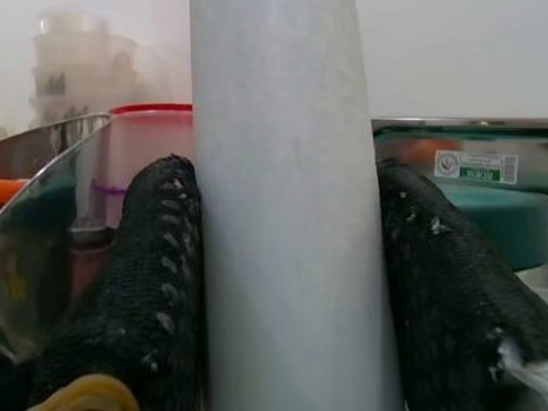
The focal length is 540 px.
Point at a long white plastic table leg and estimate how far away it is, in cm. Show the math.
Position in the image: (278, 102)
Edge pixels: (196, 158), (372, 152)
Apparent size = sqrt((372 - 196)**2 + (158 - 152)**2) = 176 px
True size ~ 2.8 cm
Depth = focal length * true size / apparent size = 540 * 2.8 / 176 = 8.6 cm
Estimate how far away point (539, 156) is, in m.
0.55
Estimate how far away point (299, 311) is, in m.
0.07
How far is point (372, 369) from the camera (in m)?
0.07
